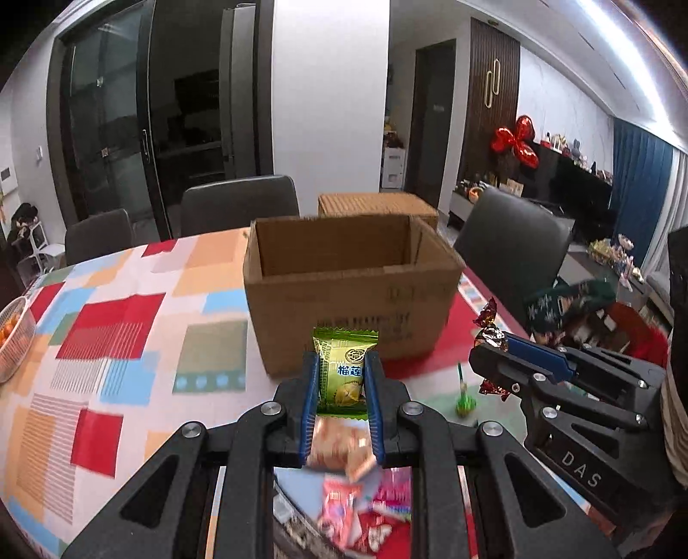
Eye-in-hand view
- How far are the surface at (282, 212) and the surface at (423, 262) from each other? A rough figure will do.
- 54 cm
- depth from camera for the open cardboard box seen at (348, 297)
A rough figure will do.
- 26 cm
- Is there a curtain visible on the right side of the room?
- Yes, there is.
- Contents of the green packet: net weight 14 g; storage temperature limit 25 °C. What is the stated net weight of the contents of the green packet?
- 14 g
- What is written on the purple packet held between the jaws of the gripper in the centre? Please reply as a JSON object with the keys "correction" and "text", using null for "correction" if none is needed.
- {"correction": "The packet held between the jaws is green and yellow, not purple.", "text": "猫菇"}
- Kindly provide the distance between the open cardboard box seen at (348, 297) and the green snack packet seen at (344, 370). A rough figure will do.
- 14 cm
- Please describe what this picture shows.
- A black two-jawed gripper holds a small snack packet above a table with a patchwork-patterned cloth, on which an open cardboard box and several wrapped snacks rest, with dark chairs and a living area beyond.
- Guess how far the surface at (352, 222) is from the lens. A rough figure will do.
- 37 cm
